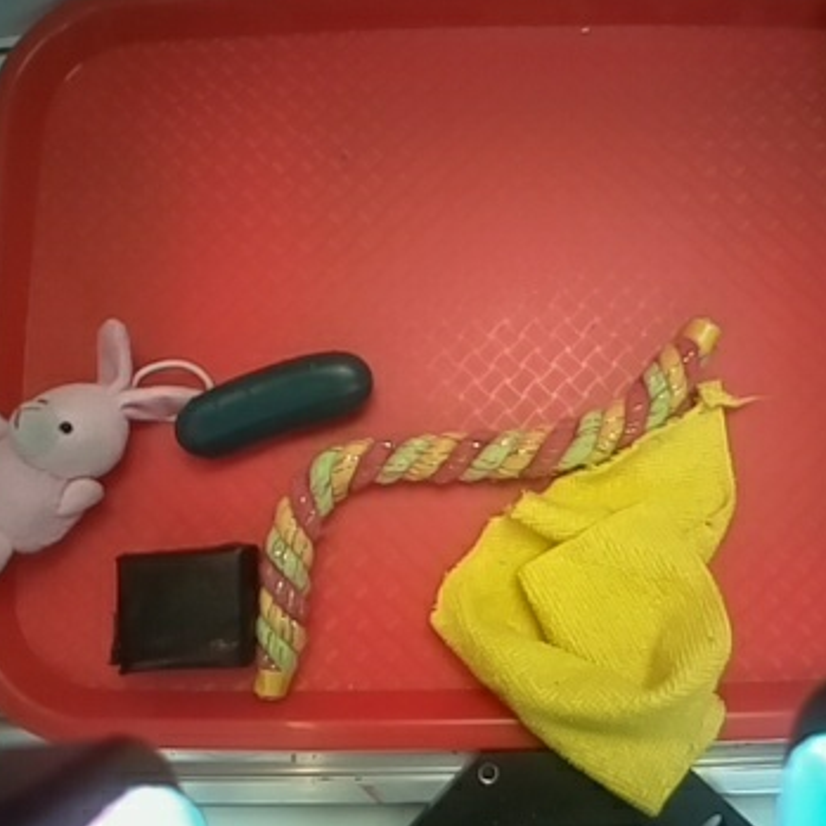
Question: How much distance lies between the red tray at (491, 117) and the yellow cloth at (597, 611), point to point?
1. 8.8 cm 2. 19.1 cm 3. 41.4 cm
Answer: 2. 19.1 cm

Question: Would the black block at (185, 607) go between two walls 3.6 cm apart?
1. Yes 2. No
Answer: 2. No

Question: How much distance separates the camera from the black block at (185, 607)?
1. 26.1 cm 2. 57.2 cm
Answer: 1. 26.1 cm

